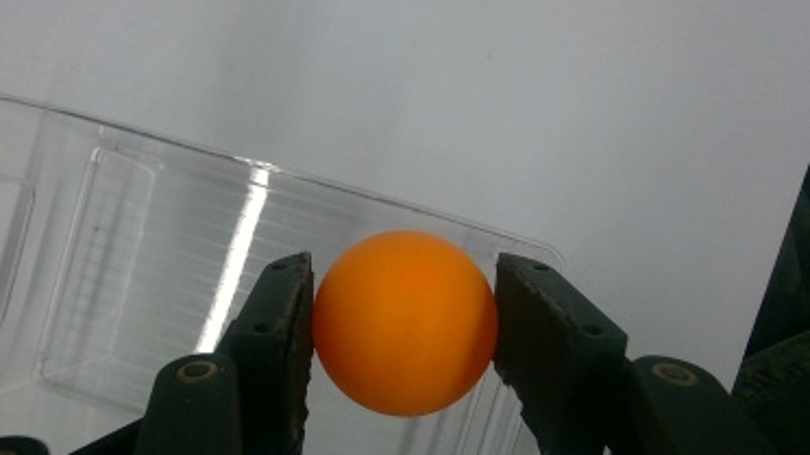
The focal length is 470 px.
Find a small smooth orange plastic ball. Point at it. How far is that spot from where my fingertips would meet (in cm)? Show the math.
Where the fingertips would meet: pixel (403, 292), depth ≈ 11.4 cm
Small smooth orange plastic ball: pixel (403, 310), depth ≈ 7.9 cm
Forward = object depth - fingertip depth = 7.9 - 11.4 = -3.5 cm
Right of the fingertips ≈ -0.3 cm
Down from the fingertips ≈ 0.1 cm
Total distance = √(forward² + right² + down²) = √((-3.5)² + (-0.3)² + 0.1²) = 3.5 cm
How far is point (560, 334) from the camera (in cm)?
6.8
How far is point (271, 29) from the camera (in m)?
0.271
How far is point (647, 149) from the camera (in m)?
0.251
